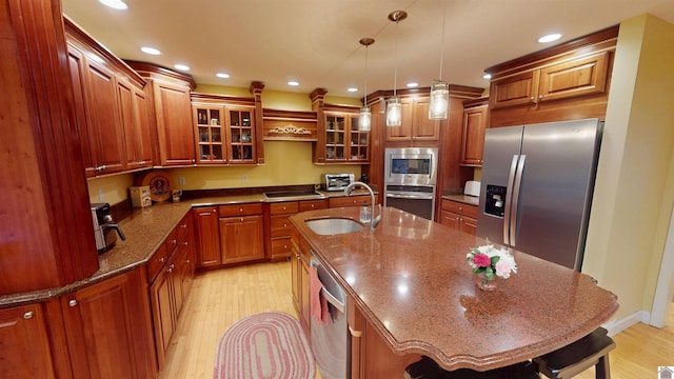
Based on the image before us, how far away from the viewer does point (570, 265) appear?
2.09 m

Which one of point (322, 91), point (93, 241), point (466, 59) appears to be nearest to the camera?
point (93, 241)

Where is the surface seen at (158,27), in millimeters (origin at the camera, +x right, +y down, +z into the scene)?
(-1342, -1215, 1943)

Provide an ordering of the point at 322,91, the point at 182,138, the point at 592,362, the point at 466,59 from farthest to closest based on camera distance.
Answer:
the point at 322,91, the point at 182,138, the point at 466,59, the point at 592,362

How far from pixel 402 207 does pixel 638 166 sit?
2.42 meters

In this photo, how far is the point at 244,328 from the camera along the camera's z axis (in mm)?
2273

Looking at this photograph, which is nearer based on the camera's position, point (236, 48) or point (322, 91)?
point (236, 48)

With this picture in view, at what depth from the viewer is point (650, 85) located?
188 cm

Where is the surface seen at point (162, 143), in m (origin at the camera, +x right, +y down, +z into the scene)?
(-1.96, -0.51, 2.91)

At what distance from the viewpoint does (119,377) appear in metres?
1.45

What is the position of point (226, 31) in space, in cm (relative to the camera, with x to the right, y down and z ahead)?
(-85, -123, 200)

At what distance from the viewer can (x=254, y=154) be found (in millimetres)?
3604

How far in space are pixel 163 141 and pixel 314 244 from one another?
7.79 ft

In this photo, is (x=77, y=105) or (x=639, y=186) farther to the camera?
(x=639, y=186)

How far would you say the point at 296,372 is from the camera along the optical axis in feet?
6.01

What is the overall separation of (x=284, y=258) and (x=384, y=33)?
3.02 m

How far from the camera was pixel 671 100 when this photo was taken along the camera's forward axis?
6.59ft

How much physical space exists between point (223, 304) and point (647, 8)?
408 centimetres

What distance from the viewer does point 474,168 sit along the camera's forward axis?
153 inches

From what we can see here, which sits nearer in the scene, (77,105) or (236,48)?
(77,105)

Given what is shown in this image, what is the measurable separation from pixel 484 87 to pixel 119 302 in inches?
179

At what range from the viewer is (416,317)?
0.93 meters

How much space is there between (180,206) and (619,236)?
4.12 m
